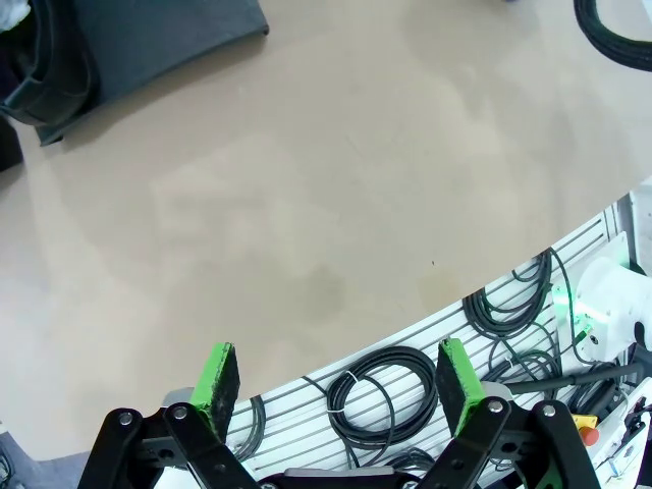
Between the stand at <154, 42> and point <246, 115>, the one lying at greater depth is point <246, 115>.
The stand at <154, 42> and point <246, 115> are 4.3 in apart.
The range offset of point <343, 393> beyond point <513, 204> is 5.5 in.
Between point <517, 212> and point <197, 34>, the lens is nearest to point <197, 34>.
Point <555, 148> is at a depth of 14.4 in.
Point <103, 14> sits 8.8 in from the camera.
